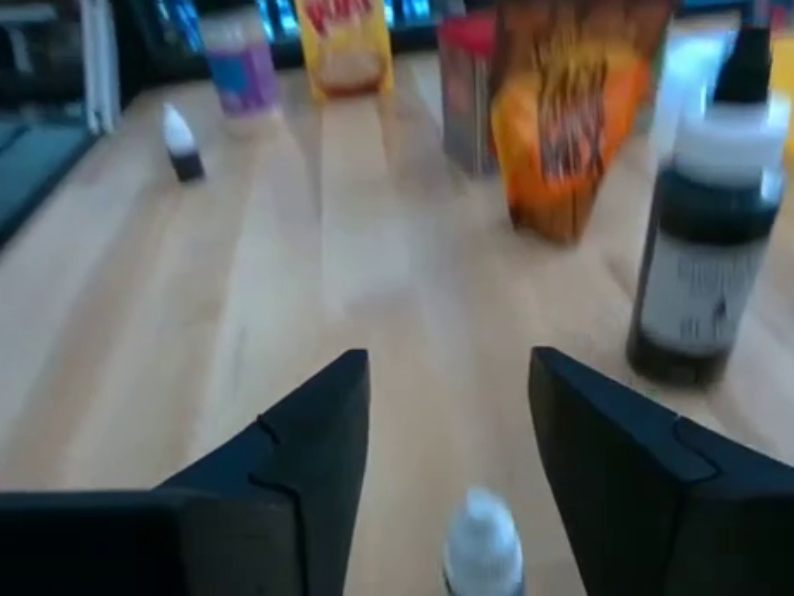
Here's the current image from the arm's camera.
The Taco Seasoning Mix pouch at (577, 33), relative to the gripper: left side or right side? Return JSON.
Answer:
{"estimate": "right"}
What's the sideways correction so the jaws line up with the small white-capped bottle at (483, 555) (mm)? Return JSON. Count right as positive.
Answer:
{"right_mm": 5}
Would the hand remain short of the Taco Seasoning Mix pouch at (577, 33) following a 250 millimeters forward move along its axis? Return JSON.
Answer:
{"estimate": false}
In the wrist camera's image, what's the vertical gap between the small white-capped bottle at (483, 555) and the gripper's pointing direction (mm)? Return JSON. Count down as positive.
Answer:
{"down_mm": 37}
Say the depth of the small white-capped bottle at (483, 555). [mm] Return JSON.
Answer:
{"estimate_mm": 115}
